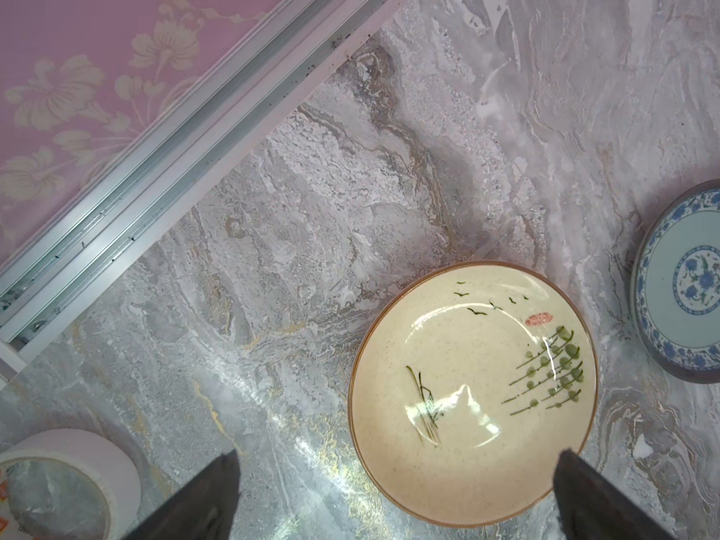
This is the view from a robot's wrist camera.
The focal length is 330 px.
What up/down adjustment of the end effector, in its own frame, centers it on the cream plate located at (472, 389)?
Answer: down by 92 mm
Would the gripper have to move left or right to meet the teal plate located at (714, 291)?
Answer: right
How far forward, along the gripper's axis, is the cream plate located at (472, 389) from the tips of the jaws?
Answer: 126 mm
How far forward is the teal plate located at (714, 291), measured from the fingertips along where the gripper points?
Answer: 179 mm
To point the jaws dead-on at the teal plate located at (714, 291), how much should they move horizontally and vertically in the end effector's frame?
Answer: right by 267 mm; down by 40 mm
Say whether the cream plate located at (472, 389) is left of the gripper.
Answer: no
